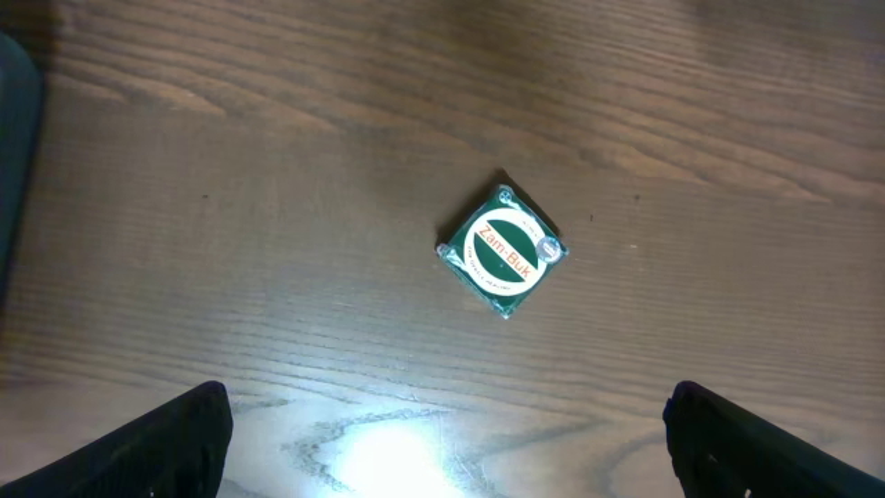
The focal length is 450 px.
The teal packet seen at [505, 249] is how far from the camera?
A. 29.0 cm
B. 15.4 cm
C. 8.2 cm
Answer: A
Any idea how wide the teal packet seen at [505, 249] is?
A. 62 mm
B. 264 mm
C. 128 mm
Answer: A
